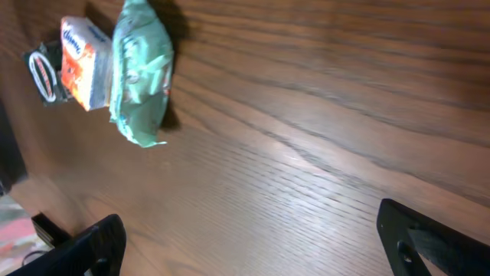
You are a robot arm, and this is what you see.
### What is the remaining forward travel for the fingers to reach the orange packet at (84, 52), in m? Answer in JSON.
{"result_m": 0.153}

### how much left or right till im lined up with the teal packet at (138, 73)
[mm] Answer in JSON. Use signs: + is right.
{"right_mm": -80}

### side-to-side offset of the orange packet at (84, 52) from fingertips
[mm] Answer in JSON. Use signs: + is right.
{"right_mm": -139}

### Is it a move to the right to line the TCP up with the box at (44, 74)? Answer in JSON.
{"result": false}

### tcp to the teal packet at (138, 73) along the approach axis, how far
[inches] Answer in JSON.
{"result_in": 4.6}

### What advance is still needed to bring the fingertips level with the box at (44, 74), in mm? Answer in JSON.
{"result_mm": 210}

